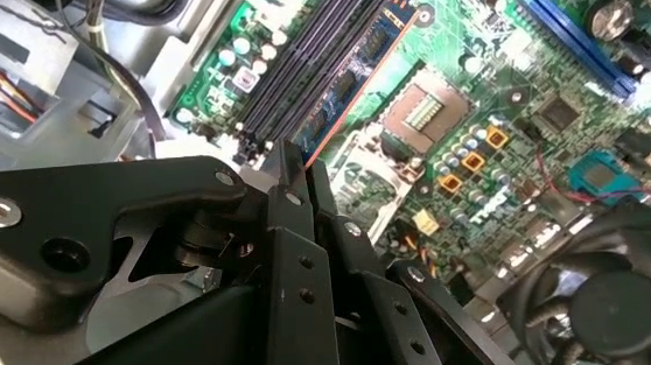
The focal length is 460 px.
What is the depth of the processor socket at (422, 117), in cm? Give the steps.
Physical span ~ 4.0 cm
Endpoints: (403, 141), (449, 84)
Apparent span = sqrt((449 - 403)**2 + (141 - 84)**2) = 73 px
Distance = focal length * physical span / apparent span = 460 * 4.0 / 73 = 25.2 cm
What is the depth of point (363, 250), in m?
0.117
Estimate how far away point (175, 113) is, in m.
0.262
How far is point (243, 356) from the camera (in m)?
0.072
